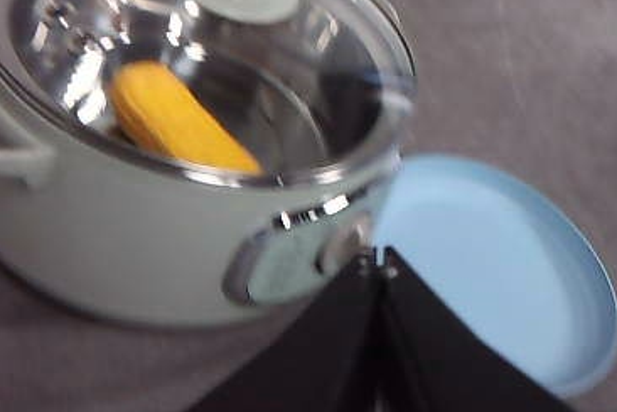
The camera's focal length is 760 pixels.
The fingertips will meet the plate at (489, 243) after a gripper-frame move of 83 mm right, 212 mm down and 381 mm forward.
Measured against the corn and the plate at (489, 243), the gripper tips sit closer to the corn.
